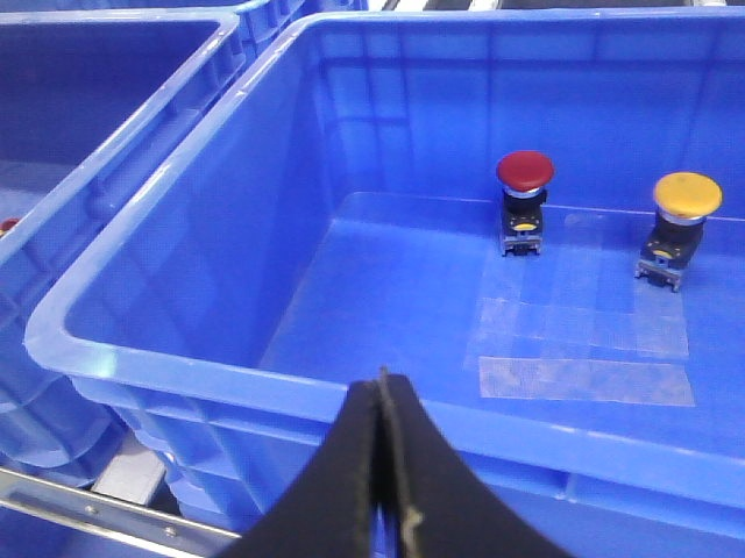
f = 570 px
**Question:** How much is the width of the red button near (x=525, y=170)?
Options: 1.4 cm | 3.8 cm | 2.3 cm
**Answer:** 3.8 cm

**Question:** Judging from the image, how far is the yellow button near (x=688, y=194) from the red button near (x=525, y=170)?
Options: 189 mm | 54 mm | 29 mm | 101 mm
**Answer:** 101 mm

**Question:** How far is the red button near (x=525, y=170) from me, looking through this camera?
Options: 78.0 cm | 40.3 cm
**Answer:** 40.3 cm

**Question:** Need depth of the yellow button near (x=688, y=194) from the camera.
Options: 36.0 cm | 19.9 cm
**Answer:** 36.0 cm

